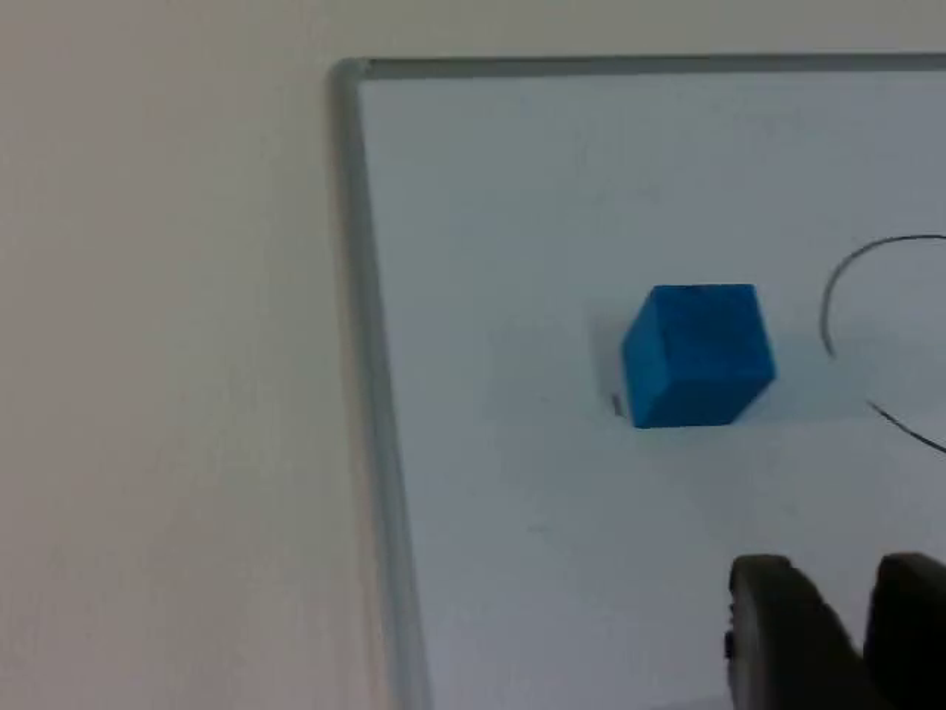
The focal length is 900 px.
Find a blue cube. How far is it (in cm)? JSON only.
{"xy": [698, 357], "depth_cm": 39.8}
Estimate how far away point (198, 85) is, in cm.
50.2
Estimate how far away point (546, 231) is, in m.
0.483
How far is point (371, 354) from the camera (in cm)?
42.9
